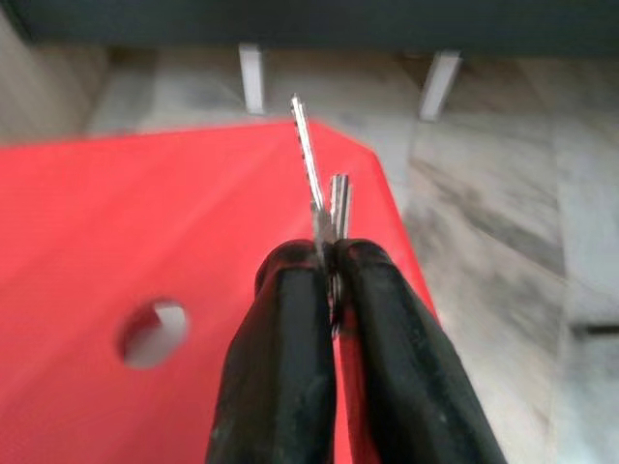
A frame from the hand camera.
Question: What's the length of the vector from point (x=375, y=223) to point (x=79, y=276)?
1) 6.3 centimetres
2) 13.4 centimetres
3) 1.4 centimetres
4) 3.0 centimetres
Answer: 2) 13.4 centimetres

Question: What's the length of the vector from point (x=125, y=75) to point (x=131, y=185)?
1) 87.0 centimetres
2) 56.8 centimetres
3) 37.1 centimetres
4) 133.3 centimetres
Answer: 1) 87.0 centimetres

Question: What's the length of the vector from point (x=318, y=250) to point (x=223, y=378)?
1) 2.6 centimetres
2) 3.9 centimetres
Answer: 2) 3.9 centimetres

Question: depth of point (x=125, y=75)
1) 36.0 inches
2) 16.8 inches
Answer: 1) 36.0 inches

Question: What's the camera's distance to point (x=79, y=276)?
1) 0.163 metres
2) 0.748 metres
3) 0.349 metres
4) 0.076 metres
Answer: 1) 0.163 metres

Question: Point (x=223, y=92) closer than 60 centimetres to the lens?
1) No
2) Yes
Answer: 1) No

